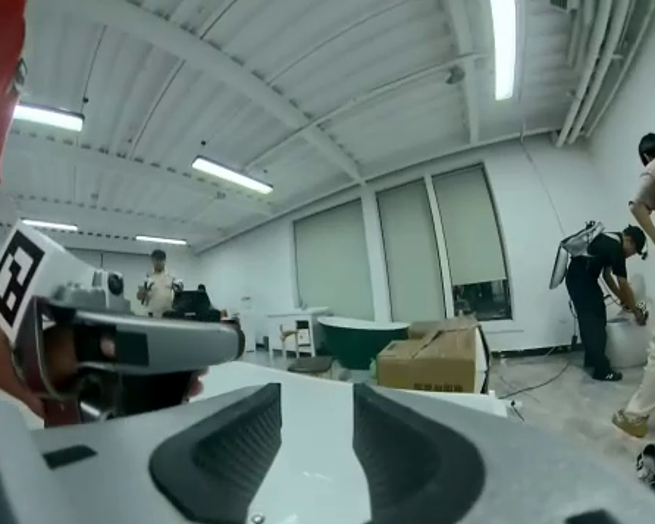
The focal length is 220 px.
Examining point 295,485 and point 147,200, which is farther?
point 147,200

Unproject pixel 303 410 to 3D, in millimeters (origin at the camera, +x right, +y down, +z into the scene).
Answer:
(-90, 579, 756)

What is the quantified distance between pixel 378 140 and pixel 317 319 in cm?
268.8

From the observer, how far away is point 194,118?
1951 mm

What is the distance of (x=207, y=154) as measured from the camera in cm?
259.6

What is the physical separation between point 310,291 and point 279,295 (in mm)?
739

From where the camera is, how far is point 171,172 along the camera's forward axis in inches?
106.64

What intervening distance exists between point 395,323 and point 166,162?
384.2cm

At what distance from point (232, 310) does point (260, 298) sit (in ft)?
3.597

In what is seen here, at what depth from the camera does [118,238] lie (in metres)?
4.408

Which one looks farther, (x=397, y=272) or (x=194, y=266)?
(x=194, y=266)

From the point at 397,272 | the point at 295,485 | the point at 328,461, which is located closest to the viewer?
the point at 295,485

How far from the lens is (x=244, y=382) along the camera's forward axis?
3.381 ft

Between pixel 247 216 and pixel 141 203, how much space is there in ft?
7.228

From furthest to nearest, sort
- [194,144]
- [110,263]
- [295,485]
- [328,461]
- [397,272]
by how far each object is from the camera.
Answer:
[110,263], [397,272], [194,144], [328,461], [295,485]

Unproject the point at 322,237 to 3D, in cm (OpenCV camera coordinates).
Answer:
(-9.1, -45.2, 398.2)

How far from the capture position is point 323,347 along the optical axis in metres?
3.151

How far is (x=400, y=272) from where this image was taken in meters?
3.184

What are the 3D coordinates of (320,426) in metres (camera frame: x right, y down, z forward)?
(-0.017, 0.568, 0.652)

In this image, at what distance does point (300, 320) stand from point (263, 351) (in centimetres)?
147.3

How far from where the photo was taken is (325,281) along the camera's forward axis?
3850mm

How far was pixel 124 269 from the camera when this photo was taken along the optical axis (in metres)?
4.668

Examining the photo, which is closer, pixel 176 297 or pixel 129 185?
pixel 176 297
